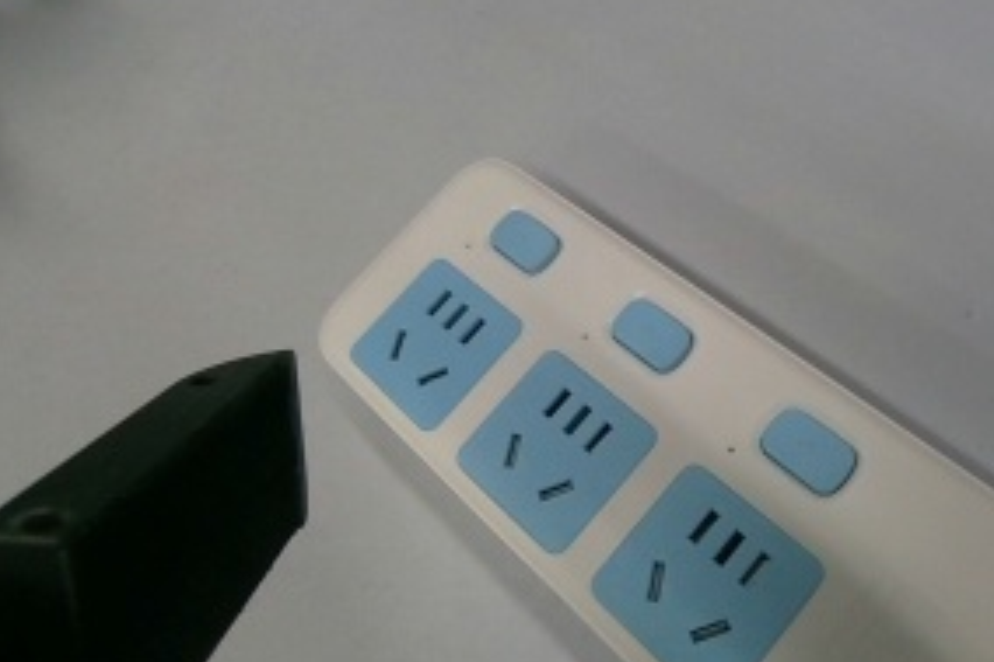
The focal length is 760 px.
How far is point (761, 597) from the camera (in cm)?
14.3
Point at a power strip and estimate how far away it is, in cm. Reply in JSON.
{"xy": [670, 460], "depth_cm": 15.8}
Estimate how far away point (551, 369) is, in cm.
17.3
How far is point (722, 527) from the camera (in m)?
0.150
